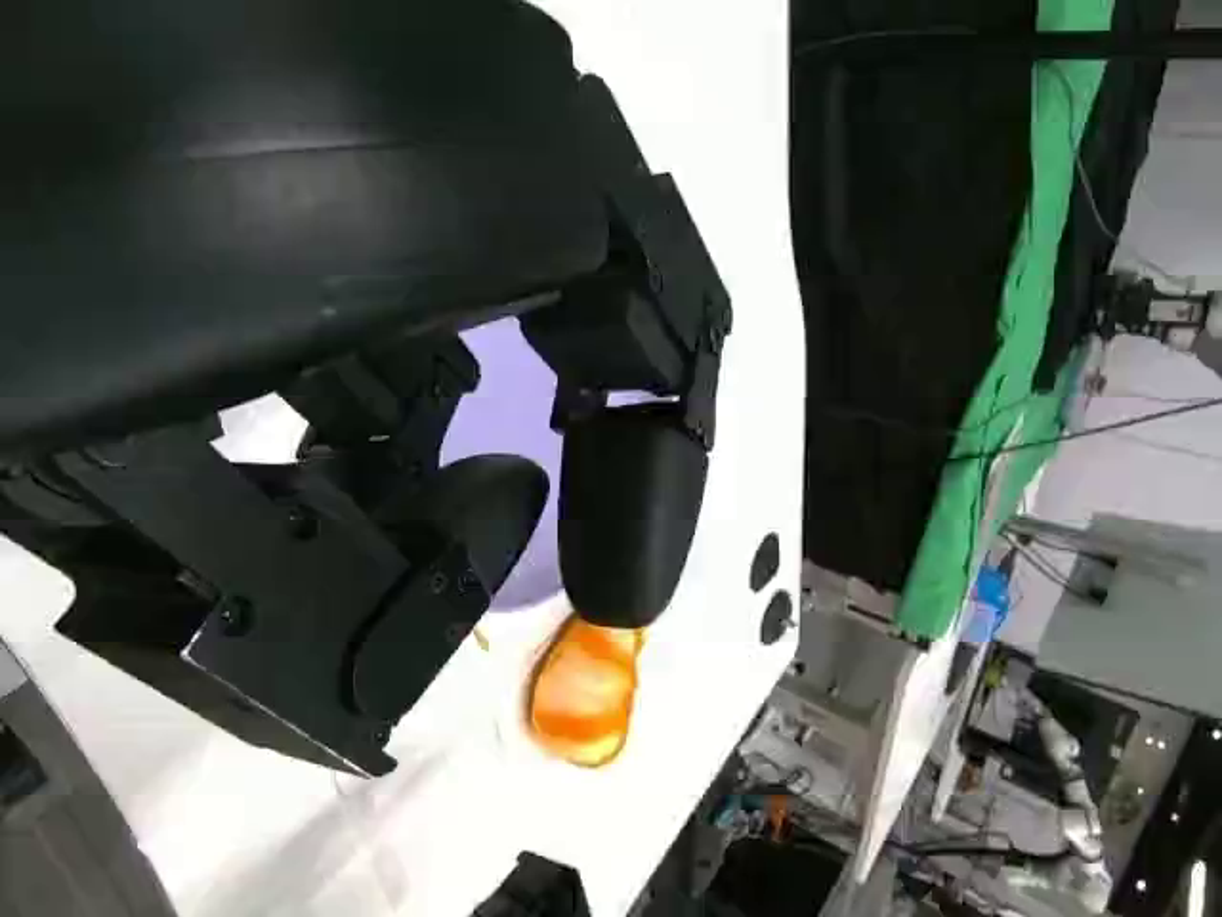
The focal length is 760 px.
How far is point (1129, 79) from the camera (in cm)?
90.4
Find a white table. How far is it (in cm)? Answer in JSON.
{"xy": [726, 117], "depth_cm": 45.8}
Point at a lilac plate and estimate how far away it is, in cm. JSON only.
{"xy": [499, 390], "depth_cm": 35.2}
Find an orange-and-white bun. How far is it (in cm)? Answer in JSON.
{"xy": [583, 696], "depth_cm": 42.8}
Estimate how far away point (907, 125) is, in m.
0.795
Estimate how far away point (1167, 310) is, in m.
1.051
